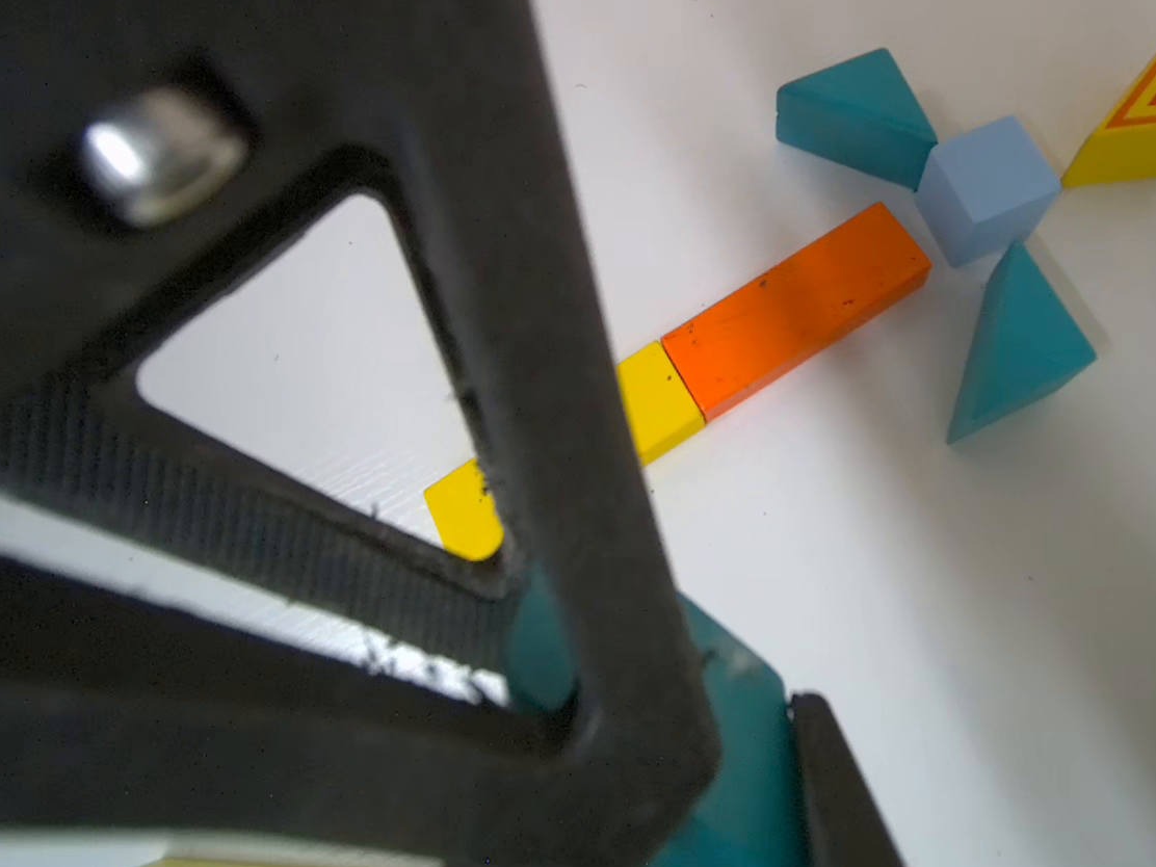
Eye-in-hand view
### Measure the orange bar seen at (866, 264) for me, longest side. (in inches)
3.5 in

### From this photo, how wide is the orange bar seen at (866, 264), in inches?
1.2 in

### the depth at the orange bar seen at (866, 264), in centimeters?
23.7 cm

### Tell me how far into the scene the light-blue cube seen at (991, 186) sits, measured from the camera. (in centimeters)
22.3 cm

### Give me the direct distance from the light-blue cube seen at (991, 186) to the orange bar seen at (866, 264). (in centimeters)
4.4 cm

